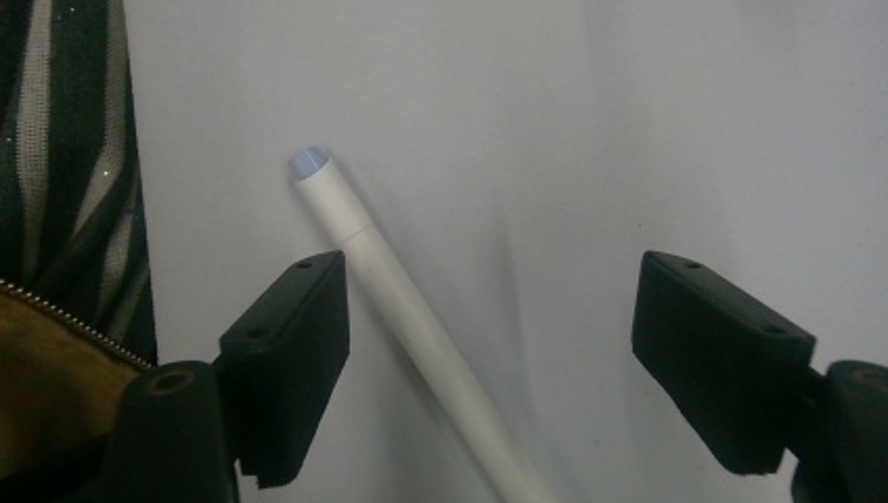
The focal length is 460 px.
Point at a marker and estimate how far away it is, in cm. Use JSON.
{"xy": [373, 267], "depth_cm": 13.7}
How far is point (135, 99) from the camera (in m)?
0.14
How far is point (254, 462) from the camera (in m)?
0.07
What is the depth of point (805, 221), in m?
0.15
